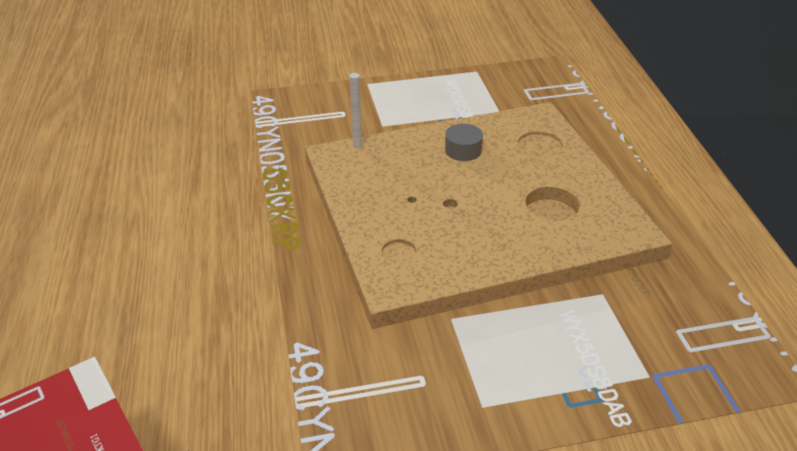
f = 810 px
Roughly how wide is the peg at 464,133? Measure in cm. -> 3
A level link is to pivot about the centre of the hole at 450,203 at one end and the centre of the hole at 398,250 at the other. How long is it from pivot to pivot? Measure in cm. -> 6
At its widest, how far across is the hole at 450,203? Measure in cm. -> 1
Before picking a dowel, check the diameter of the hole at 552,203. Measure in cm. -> 4
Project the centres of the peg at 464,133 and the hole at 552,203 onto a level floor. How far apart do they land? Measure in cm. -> 9
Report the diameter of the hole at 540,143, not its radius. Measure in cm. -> 3
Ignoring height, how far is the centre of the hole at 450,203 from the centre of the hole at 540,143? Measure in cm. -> 10
